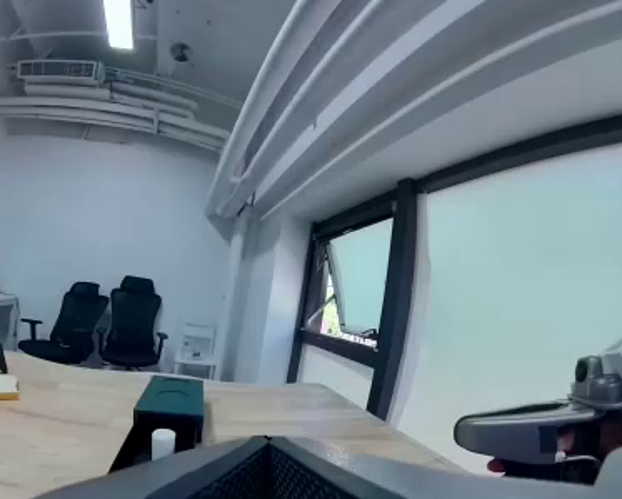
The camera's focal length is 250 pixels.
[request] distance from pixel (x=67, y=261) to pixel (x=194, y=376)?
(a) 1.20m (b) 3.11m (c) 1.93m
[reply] c
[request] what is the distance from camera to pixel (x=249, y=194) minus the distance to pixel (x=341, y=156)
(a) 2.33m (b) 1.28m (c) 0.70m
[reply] c
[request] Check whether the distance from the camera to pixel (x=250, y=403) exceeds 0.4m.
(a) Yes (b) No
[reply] a
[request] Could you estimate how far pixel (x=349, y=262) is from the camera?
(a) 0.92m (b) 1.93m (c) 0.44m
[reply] b
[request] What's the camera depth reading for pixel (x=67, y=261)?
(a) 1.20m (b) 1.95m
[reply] b
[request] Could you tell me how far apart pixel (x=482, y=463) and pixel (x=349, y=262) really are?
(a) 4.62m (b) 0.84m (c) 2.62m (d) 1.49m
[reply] d
